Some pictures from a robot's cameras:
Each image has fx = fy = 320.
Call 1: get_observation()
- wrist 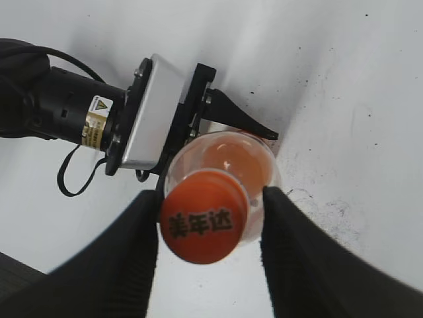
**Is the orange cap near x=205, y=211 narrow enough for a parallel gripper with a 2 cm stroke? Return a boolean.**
false

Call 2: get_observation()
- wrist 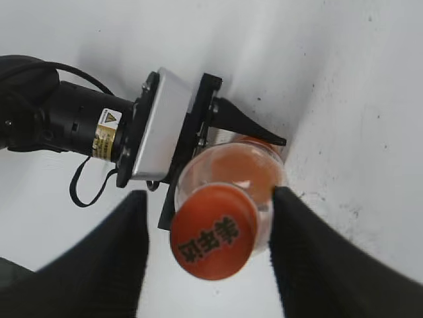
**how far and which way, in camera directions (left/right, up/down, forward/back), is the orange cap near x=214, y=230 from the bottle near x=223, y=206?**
left: 0.4 cm, then down: 0.8 cm, then back: 0.3 cm

